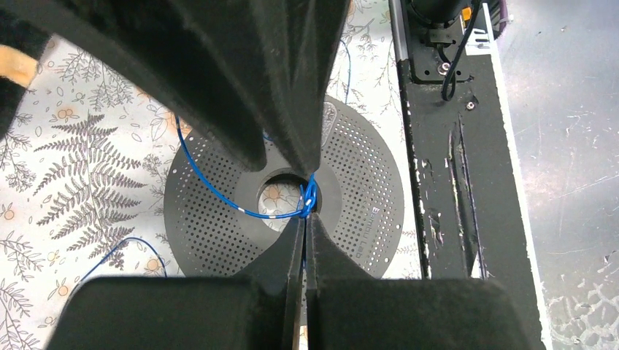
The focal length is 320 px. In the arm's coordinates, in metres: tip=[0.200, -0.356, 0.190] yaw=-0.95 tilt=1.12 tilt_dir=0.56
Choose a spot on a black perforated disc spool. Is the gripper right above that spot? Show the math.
Black perforated disc spool: pixel (217, 237)
Where the gripper would land: (288, 238)
Offset right in the image ~ -0.059 m
Offset up in the image ~ -0.003 m
Image right, in the arm's axes = (cos(yaw), sin(yaw)) = (cos(-0.95), sin(-0.95)) = (0.582, -0.813)
Image up, in the arm's axes = (-sin(yaw), cos(yaw)) = (0.813, 0.582)
Move = offset right * image right + offset up * image up = -0.059 * (0.582, -0.813) + (-0.003) * (0.813, 0.582) = (-0.037, 0.046) m
Target = tip + move = (0.200, -0.356) + (-0.037, 0.046) = (0.163, -0.310) m
Length of the move = sqrt((-0.037)**2 + 0.046**2) = 0.059 m
Lined up (within 0.02 m)? 0.059 >= 0.02, so no
